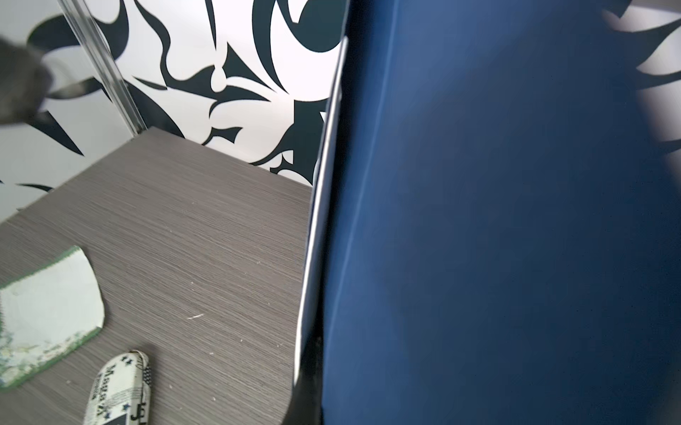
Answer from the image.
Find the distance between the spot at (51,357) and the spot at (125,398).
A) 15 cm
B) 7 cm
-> A) 15 cm
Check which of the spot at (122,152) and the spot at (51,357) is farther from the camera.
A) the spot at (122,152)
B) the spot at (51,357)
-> A) the spot at (122,152)
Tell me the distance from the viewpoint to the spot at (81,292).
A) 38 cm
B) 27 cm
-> A) 38 cm
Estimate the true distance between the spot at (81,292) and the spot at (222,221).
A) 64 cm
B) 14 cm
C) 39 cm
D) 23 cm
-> D) 23 cm
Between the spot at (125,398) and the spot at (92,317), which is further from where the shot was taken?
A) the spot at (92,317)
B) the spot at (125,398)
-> A) the spot at (92,317)
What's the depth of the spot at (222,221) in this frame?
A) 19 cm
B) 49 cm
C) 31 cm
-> B) 49 cm
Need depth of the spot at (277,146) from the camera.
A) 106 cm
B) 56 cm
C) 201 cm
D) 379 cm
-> B) 56 cm
